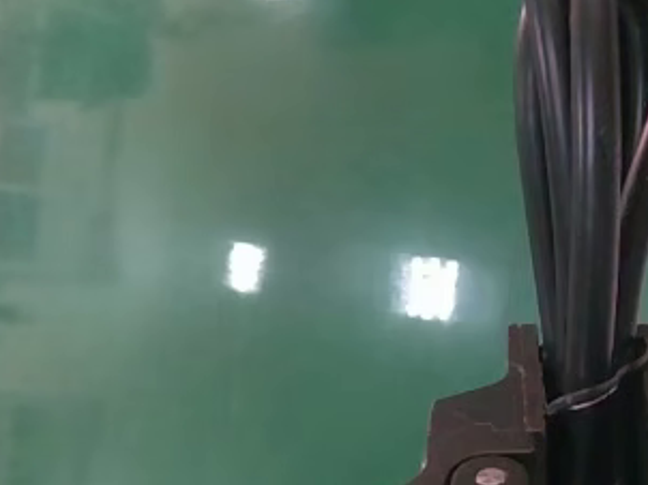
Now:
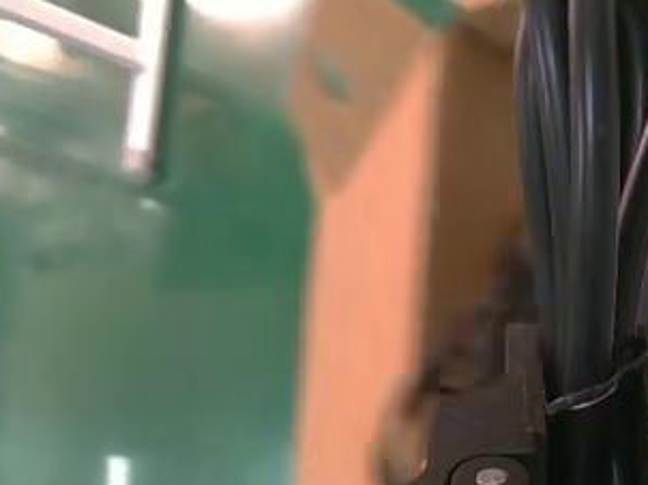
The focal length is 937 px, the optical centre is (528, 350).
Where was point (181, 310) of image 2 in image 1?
[369, 33]
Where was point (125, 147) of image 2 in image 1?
out of view
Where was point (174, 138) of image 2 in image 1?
out of view
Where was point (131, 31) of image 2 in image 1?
out of view
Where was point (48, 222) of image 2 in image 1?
out of view
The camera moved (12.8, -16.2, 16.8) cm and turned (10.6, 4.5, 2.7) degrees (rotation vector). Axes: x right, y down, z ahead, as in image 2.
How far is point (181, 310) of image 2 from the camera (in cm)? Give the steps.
Same point in image 1: (369, 33)
Lens distortion: small
With the camera's turn undone = (369, 33) rotated by (-10.6, -4.5, -2.7) degrees = (290, 222)
Disparity in x = 290 - 181 = 109 px
Pixels from centre = 290 - 528 = -238 px
Depth = (focal length · move right - pixels from centre · move ahead) / disparity = (937 · 12.8 - (-238) · 16.8) / 109 = (11993.6 - (-3998.4)) / 109 = 15992 / 109 = 146.7 cm
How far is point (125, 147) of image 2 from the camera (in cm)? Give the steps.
Same point in image 1: out of view, so can't triangulate
Estimated depth ≈ 161.8 cm
